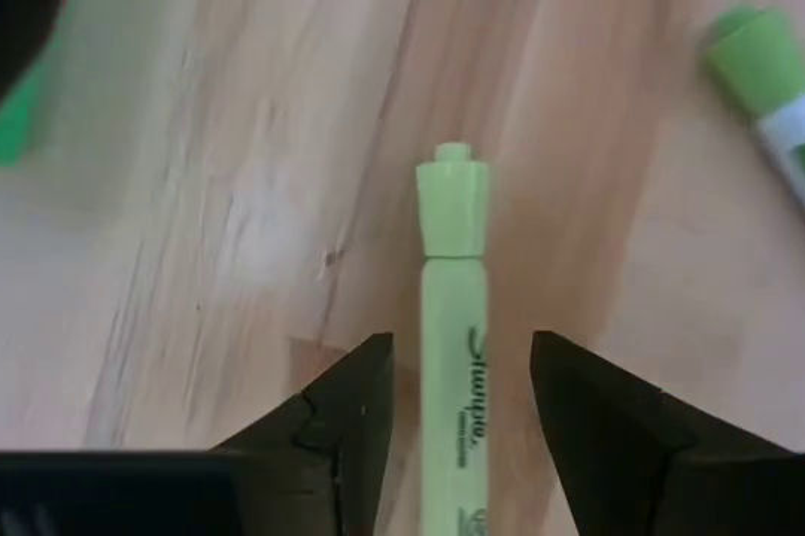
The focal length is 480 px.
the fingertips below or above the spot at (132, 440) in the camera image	above
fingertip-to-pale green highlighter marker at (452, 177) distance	4.3 cm
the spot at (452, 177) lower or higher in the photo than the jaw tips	higher
